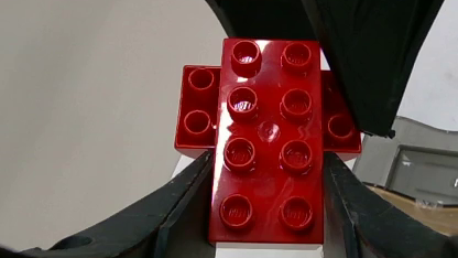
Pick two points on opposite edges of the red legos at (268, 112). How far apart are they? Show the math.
Physical size ≈ 6.3 cm
Edges: (265, 243), (270, 41)
Size in pixels = sqrt((270 - 265)^2 + (243 - 41)^2) = 202 px
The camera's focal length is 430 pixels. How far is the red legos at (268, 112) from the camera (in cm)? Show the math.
Distance from the camera = focal length * physical size / size in pixels = 430 * 6.3 / 202 = 13.4 cm
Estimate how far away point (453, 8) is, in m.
0.563
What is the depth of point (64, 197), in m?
0.601
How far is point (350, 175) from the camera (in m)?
0.117
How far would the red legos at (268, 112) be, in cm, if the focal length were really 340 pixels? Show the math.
Distance from the camera = focal length * physical size / size in pixels = 340 * 6.3 / 202 = 10.6 cm
